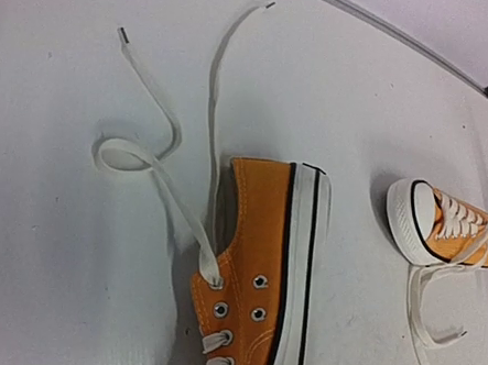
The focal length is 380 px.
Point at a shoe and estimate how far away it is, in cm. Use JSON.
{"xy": [252, 316], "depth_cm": 20.7}
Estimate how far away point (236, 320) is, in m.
0.21
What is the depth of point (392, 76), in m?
0.44
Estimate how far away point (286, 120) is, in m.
0.33
